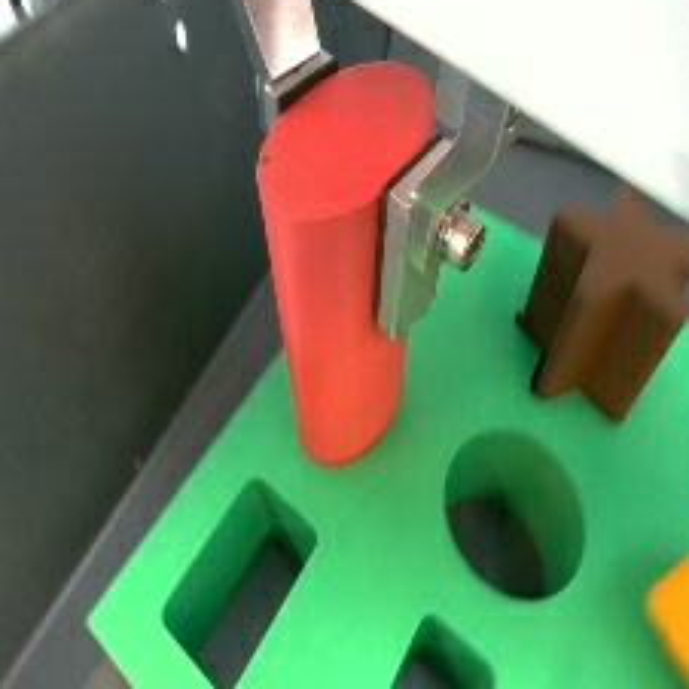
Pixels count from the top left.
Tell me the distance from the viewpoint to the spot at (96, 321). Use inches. Close to 8.8 inches.
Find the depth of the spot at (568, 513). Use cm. Estimated at 19.4 centimetres.
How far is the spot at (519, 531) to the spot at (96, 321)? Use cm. I'd say 21.6 centimetres.
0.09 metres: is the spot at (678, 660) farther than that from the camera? yes
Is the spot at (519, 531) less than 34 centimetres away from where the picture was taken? yes
